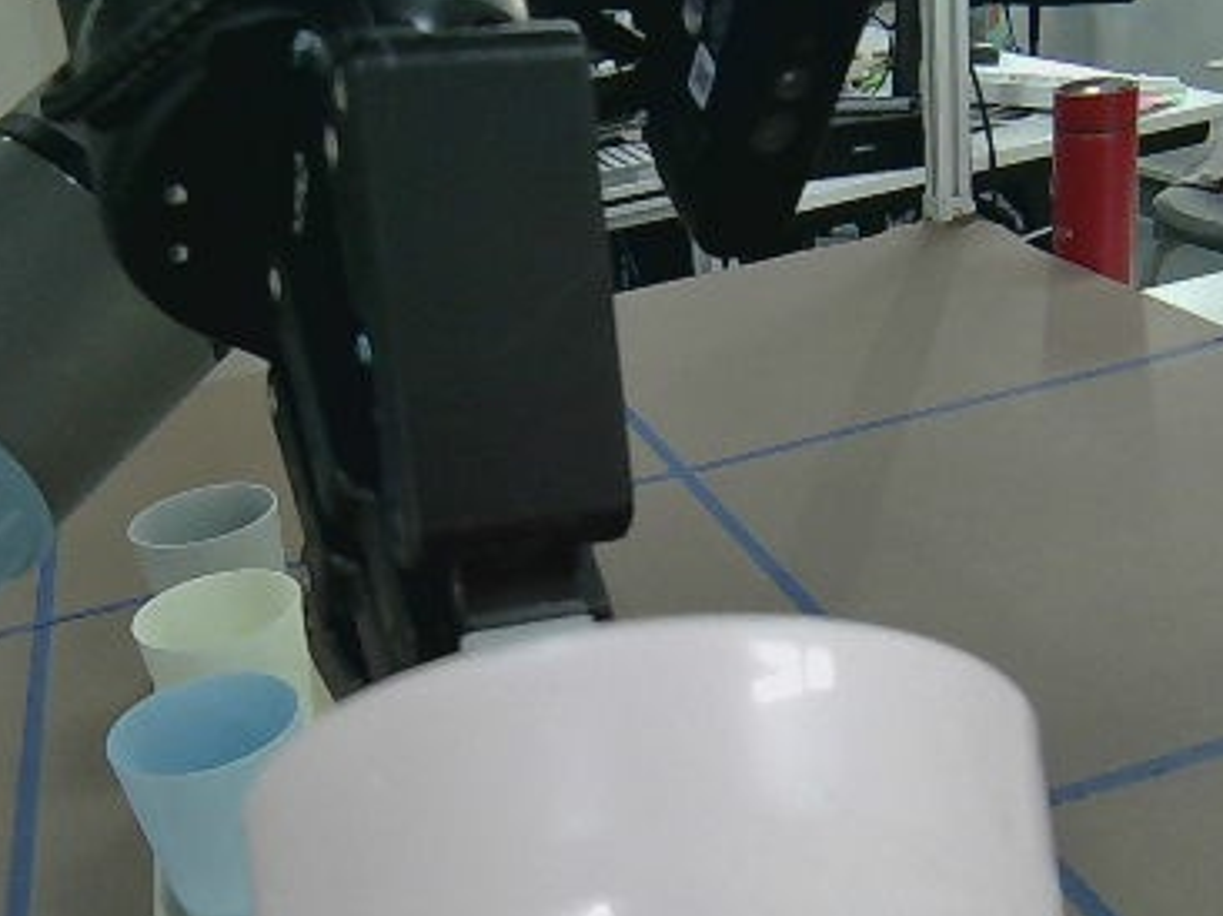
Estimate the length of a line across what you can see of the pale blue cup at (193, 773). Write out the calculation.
Real span ≈ 8.6 cm
Opposite edges: (167, 885), (216, 677)
Span in pixels = √((216 − 167)² + (885 − 677)²) = 214 px
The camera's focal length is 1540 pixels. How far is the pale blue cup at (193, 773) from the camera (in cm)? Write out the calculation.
Distance = focal length × real span ÷ span in pixels = 1540 × 8.6 ÷ 214 = 61.9 cm
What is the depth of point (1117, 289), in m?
1.17
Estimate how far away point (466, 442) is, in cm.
20.4
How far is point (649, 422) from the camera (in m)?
1.06
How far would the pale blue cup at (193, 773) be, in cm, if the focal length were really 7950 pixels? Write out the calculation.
Distance = focal length × real span ÷ span in pixels = 7950 × 8.6 ÷ 214 = 319.5 cm
